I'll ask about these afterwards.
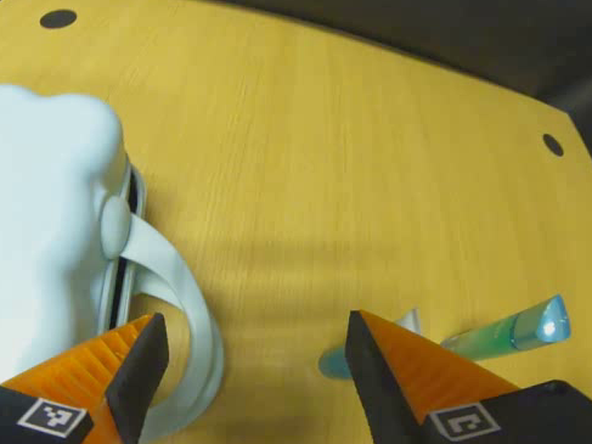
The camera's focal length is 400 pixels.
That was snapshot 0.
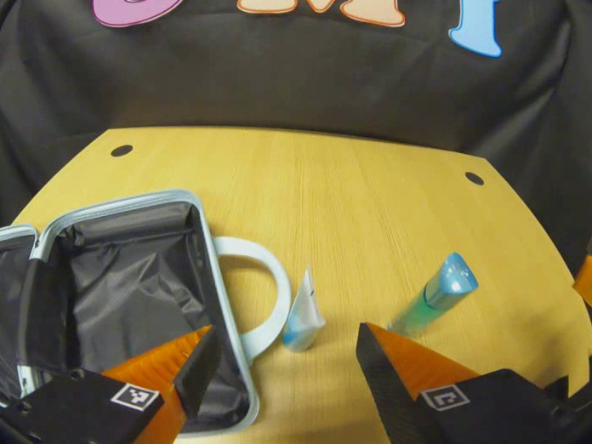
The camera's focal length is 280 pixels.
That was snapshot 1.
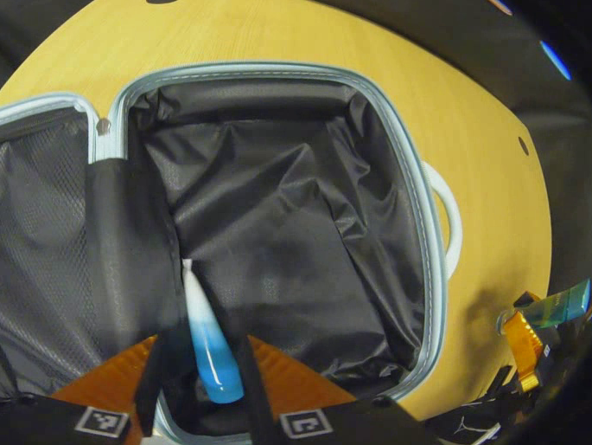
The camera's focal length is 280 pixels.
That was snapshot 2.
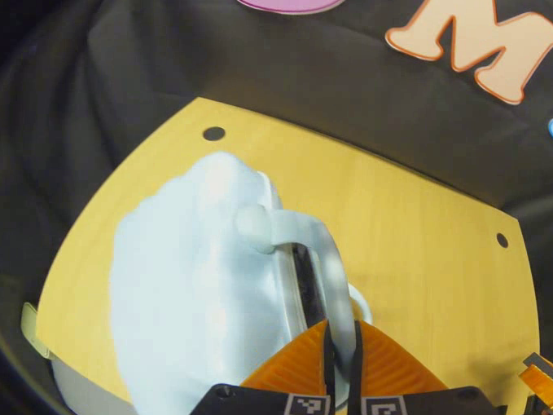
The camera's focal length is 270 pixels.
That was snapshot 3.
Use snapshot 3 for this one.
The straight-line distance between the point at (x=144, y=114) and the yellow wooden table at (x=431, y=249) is 971 millimeters.
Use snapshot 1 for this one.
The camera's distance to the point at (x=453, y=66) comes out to 435 millimeters.
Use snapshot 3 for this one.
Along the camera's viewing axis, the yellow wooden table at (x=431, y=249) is 474 millimeters out.
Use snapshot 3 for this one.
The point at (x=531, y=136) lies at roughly 367 millimeters from the camera.
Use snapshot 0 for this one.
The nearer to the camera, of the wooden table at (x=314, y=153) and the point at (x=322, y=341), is the point at (x=322, y=341).
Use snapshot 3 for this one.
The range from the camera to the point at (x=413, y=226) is 507 millimeters.
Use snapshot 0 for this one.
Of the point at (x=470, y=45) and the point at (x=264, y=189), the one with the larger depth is the point at (x=470, y=45).
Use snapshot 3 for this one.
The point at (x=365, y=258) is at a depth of 451 millimeters.
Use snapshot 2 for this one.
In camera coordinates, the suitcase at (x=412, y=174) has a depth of 213 millimeters.
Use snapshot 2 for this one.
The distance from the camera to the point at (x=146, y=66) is 233 millimeters.
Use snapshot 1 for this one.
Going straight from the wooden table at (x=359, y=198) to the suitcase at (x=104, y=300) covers 405 millimeters.
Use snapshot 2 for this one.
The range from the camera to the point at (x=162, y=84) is 165 millimeters.
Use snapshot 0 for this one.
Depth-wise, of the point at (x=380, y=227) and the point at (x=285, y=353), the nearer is the point at (x=285, y=353).
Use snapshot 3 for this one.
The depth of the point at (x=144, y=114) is 771 millimeters.
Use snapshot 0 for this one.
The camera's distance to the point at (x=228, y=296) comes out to 318 millimeters.
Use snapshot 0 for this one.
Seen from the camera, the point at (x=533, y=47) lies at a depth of 511 millimeters.
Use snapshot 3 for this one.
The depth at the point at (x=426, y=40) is 331 millimeters.
